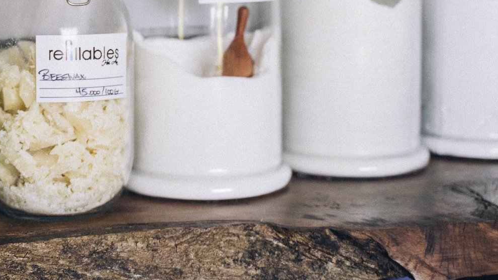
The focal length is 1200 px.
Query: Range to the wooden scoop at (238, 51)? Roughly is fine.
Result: 118 cm.
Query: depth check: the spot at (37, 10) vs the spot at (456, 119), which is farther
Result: The spot at (456, 119).
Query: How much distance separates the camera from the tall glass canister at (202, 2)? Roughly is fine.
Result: 115 cm.
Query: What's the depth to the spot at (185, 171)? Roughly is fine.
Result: 115 cm.
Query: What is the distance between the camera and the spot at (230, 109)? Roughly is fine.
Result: 115 cm.
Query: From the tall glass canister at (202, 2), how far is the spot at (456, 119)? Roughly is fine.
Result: 36 cm.
